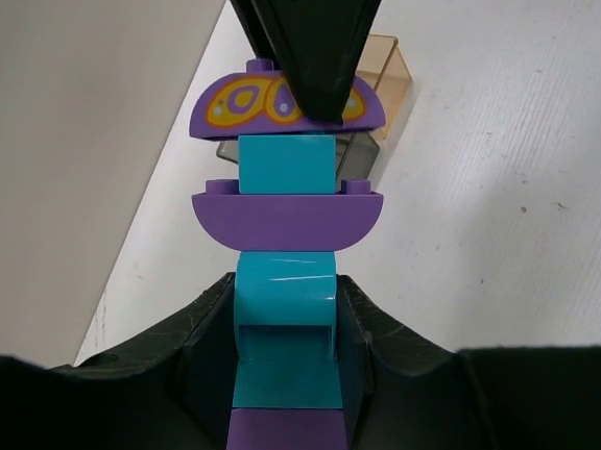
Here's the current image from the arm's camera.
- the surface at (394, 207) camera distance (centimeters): 40.7
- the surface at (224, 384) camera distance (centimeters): 11.1
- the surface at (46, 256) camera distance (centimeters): 53.1
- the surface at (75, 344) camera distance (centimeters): 60.2
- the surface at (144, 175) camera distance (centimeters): 60.7
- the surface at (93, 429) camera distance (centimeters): 5.1
